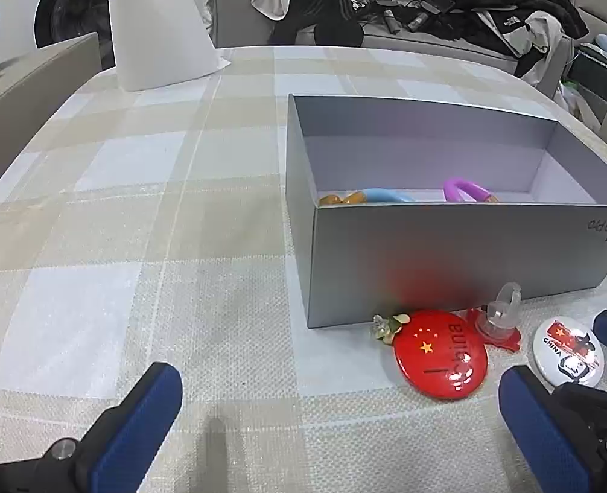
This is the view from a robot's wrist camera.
Prompt: Is the surface at x=196, y=159 further back in the scene than the surface at x=198, y=381?
Response: yes

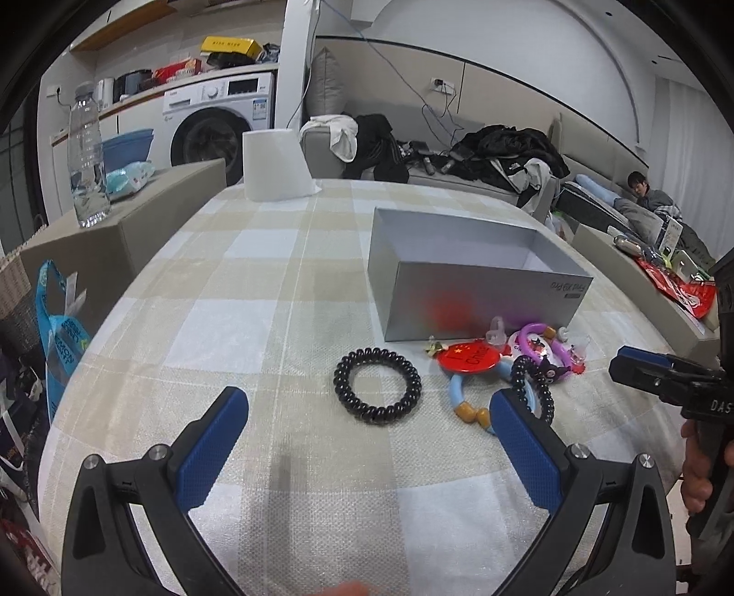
Prompt: Is the surface at x=318, y=101 further back in the scene than the surface at x=487, y=223?
Response: yes

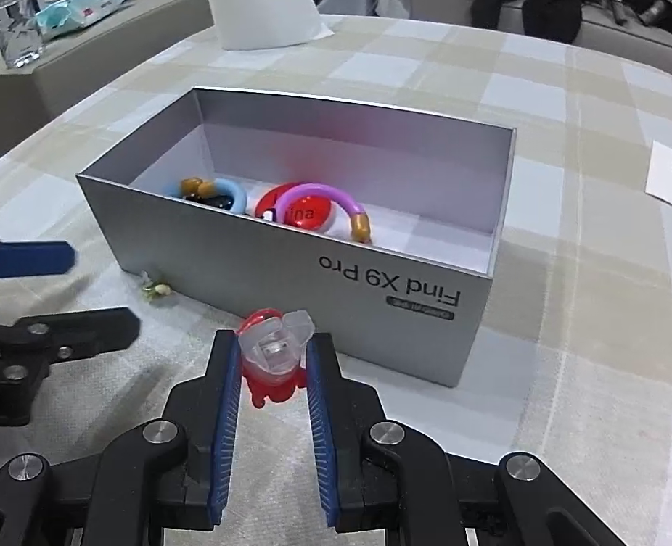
Prompt: Is the surface at x=498, y=278 further back in the scene than the surface at x=218, y=249?
Response: yes

